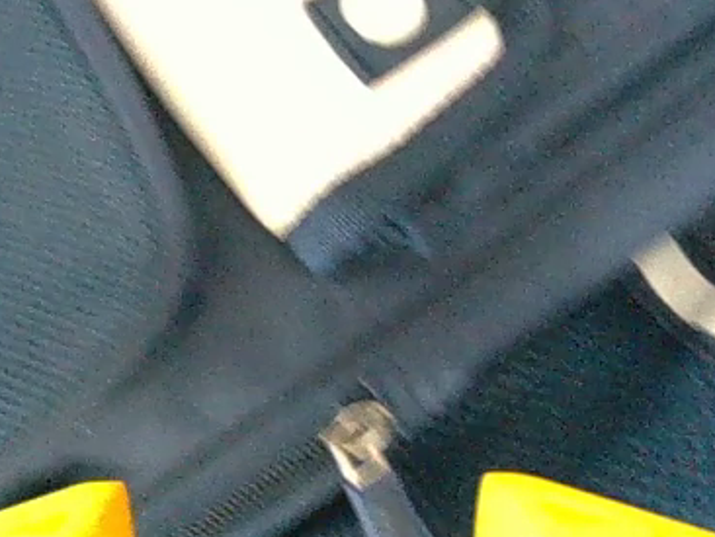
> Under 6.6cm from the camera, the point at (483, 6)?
Nope.
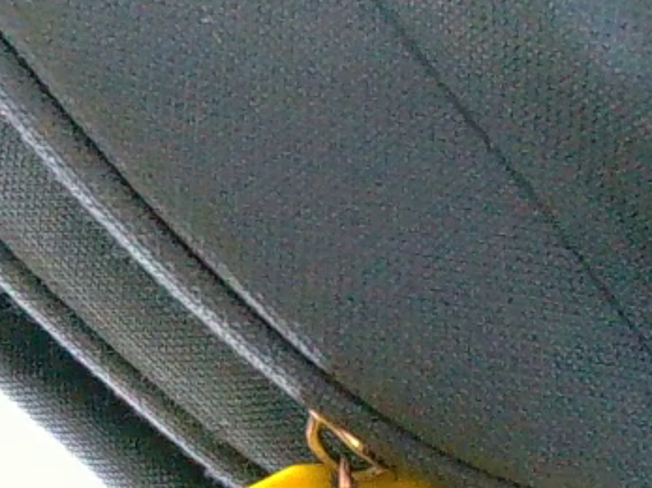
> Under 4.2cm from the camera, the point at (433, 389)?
Nope.
